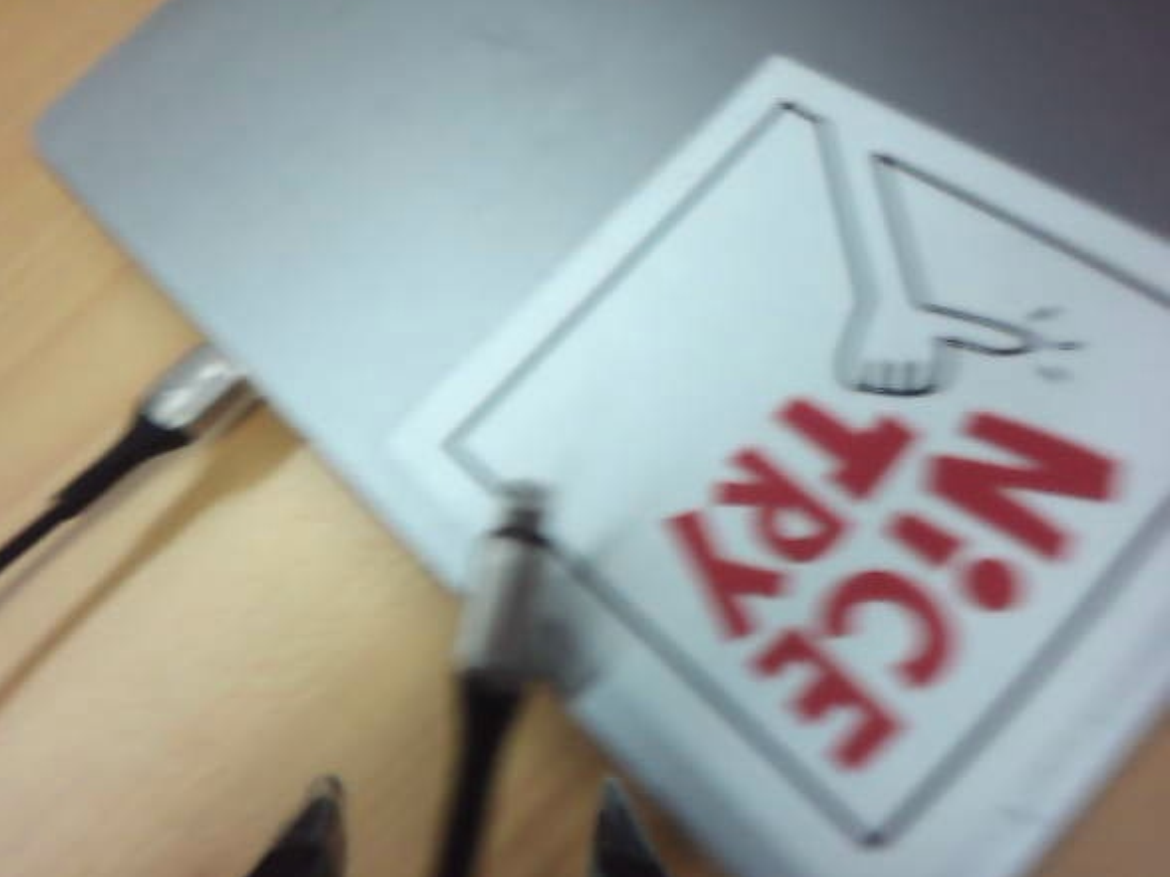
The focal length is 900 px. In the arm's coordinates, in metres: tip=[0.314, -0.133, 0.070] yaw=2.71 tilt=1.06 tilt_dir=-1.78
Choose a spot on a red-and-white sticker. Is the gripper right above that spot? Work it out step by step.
Red-and-white sticker: at (832, 541)
Going straight down, the gripper lands at: (577, 861)
Error right in the image ≈ 0.041 m
Error up in the image ≈ 0.033 m
Image right, in the arm's axes = (cos(yaw), sin(yaw)) = (cos(2.71), sin(2.71)) = (-0.908, 0.418)
Image up, in the arm's axes = (-sin(yaw), cos(yaw)) = (-0.418, -0.908)
Move = error right * image right + error up * image up = 0.041 * (-0.908, 0.418) + 0.033 * (-0.418, -0.908) = (-0.051, -0.013) m
New position = tip + move = (0.314, -0.133) + (-0.051, -0.013) = (0.263, -0.146) m
Distance to move = sqrt((-0.051)^2 + (-0.013)^2) = 0.053 m
Lined up (within 0.02 m)? 0.053 >= 0.02, so no
